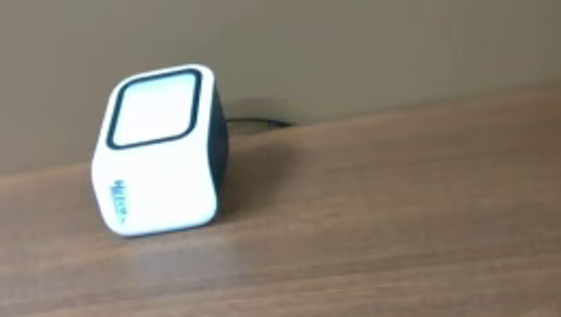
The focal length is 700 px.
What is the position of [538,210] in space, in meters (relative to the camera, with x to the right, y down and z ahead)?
(0.168, 0.034, 0.441)

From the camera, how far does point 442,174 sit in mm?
510

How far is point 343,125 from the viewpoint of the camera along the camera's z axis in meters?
0.622

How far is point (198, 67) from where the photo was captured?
22.71 inches

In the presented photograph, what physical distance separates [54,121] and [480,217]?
41.8cm

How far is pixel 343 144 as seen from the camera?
1.941ft

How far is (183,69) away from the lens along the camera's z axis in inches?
22.73

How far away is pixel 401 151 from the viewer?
555mm

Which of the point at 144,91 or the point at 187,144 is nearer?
the point at 187,144

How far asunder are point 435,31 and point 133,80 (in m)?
0.259

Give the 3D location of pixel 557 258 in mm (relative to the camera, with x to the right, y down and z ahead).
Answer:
(163, 58, 397)

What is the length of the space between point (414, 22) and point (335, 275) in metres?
0.259

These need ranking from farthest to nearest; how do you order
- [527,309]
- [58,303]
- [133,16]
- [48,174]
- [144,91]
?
[48,174] → [133,16] → [144,91] → [58,303] → [527,309]

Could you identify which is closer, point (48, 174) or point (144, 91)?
point (144, 91)

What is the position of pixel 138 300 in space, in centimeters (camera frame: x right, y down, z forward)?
(-9.1, 9.2, 46.3)

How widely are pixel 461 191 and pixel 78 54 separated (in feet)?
1.200

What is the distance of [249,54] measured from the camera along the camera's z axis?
0.621 m

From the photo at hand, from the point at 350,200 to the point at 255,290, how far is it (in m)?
0.107

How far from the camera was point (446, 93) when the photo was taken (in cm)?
61.9

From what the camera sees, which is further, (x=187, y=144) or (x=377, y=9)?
(x=377, y=9)

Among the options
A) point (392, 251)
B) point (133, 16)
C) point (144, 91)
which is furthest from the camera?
point (133, 16)

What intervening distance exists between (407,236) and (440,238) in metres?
0.022

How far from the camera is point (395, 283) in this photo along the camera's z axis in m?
0.413
